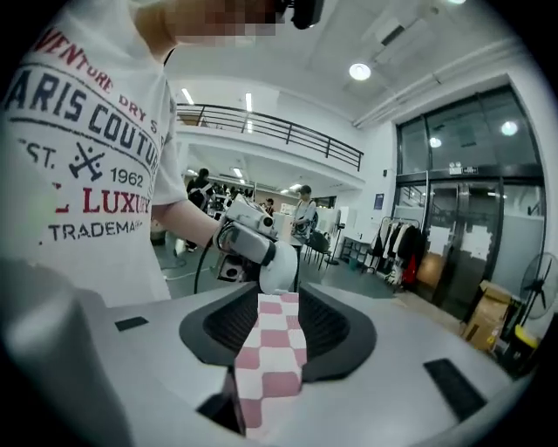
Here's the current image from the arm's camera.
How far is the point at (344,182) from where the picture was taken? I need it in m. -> ~3.829 m
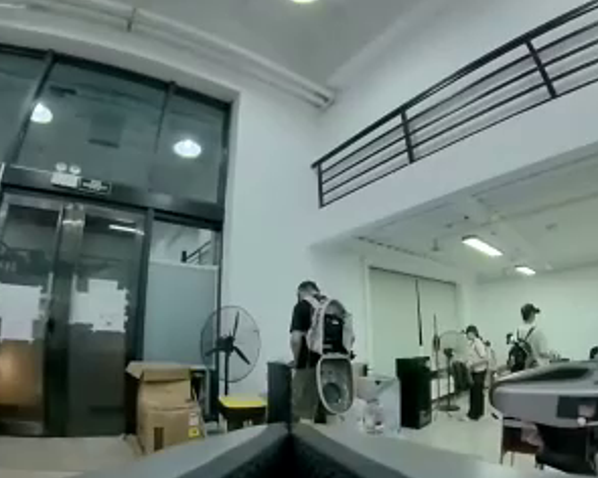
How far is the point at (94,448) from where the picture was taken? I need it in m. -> ~2.044 m
